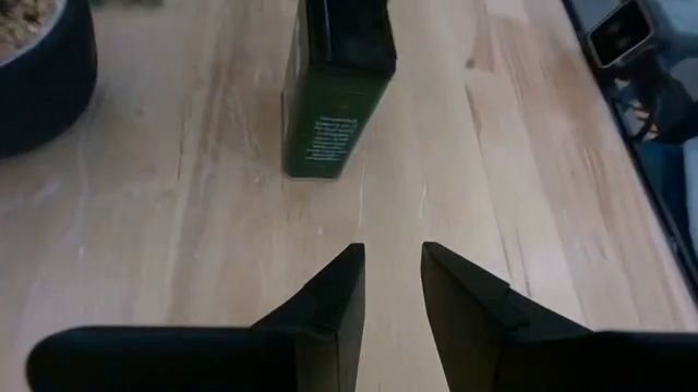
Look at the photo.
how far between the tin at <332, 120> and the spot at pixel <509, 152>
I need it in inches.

6.0 in

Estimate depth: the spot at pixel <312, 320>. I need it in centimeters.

6.0 cm

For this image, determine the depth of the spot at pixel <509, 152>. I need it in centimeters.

24.5 cm

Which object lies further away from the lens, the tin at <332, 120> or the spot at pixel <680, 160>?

The spot at pixel <680, 160>

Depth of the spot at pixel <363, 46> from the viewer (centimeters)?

12.4 cm

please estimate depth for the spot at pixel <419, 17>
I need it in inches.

10.9 in

